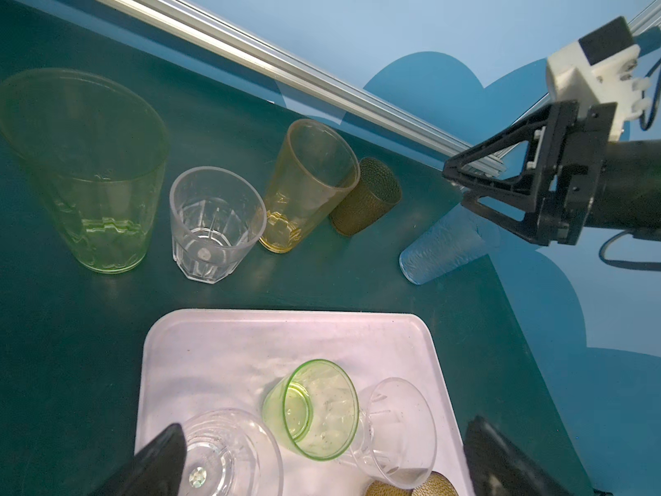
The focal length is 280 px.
Can you tell if the spot at pixel (393, 38) is more than 1000 mm away from the camera? (Y/N)
=> N.
Can you tell if the spot at pixel (451, 46) is more than 200 mm away from the camera? (Y/N)
=> Y.
Can you tell if the spot at pixel (127, 106) is more than 400 mm away from the camera? (Y/N)
=> N.
Can you tell if the spot at pixel (242, 317) is more than 200 mm away from the camera? (Y/N)
=> Y.
Can you tell if the spot at pixel (91, 446) is more than 400 mm away from the camera? (Y/N)
=> N.
Can you tell if the spot at pixel (303, 250) is more than 250 mm away from the camera? (Y/N)
=> Y.
distance from camera to the spot at pixel (448, 397)? A rough figure will do.
=> The depth is 390 mm.
how far apart the spot at pixel (393, 38) and the spot at pixel (242, 317)
A rough figure will do.
=> 457 mm
